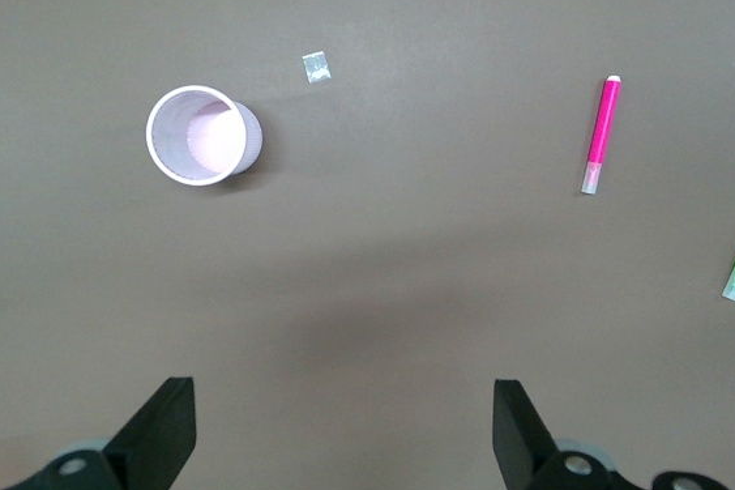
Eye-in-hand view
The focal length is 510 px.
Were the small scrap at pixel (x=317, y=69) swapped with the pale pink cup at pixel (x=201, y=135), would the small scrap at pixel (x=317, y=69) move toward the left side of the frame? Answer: yes
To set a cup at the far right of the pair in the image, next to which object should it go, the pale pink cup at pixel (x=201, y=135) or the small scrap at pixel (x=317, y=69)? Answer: the small scrap
